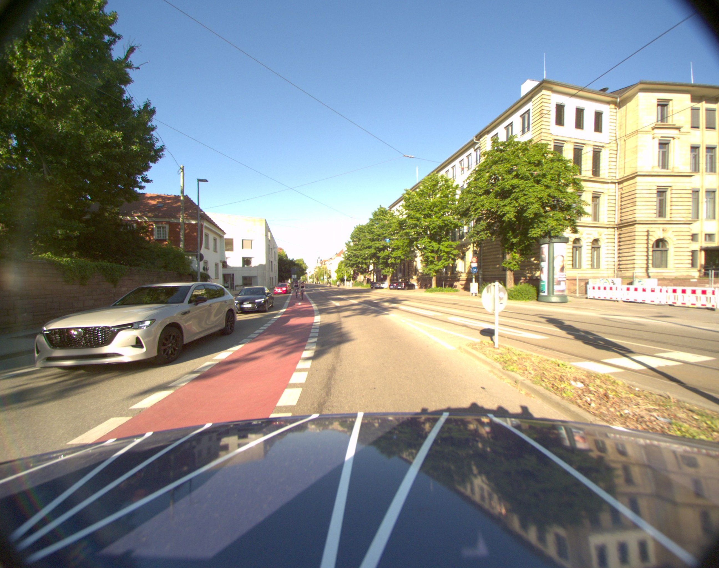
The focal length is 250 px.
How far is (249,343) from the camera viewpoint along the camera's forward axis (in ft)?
23.8

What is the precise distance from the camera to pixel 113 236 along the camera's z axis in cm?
1631

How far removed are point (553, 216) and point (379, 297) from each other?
49.8 ft

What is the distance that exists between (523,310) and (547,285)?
525 centimetres

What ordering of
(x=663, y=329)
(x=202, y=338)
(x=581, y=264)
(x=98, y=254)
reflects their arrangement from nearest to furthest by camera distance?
(x=202, y=338) < (x=663, y=329) < (x=98, y=254) < (x=581, y=264)

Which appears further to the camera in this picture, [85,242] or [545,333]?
[85,242]

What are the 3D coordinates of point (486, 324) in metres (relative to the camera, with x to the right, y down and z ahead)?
(4.60, 1.39, 9.28)

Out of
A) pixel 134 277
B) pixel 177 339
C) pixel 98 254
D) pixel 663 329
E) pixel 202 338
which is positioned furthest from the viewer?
pixel 98 254

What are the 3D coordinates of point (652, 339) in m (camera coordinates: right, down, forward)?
(7.81, 1.41, 6.76)

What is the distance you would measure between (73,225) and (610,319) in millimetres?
25765

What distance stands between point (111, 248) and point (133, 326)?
14.7 metres

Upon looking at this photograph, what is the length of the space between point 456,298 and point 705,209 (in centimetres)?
2652

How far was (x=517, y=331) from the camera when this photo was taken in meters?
8.01

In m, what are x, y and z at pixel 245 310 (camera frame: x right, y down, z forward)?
(-5.91, 1.21, 12.90)

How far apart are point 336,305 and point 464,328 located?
10322mm

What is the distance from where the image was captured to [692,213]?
82.5 ft

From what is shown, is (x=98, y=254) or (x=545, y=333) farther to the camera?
(x=98, y=254)

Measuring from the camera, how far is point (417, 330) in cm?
854

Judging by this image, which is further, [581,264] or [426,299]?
[581,264]

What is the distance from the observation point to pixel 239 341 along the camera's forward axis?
298 inches

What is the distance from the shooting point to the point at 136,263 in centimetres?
1544

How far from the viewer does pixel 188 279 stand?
20856 mm

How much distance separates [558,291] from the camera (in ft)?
54.9
